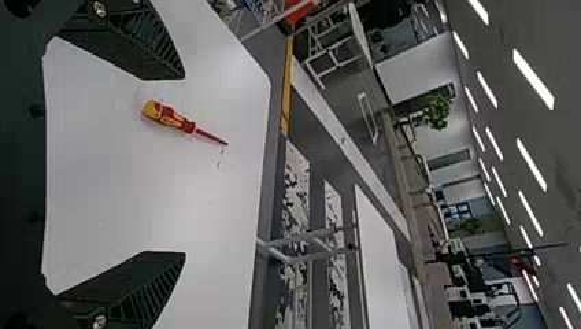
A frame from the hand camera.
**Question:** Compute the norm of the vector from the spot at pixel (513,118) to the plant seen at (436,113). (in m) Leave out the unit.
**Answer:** 2.27

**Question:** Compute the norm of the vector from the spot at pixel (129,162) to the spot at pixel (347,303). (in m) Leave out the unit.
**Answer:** 2.62

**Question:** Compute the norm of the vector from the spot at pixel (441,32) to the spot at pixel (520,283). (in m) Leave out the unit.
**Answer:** 7.61

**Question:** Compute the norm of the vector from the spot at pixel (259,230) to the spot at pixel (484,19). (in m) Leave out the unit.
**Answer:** 6.38

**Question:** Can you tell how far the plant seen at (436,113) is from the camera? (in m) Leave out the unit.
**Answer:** 8.09

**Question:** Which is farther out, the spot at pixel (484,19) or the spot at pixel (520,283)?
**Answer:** spot at pixel (520,283)

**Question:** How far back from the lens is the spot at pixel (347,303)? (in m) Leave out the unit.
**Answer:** 2.63

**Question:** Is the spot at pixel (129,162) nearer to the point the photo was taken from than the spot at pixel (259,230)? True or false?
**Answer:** true

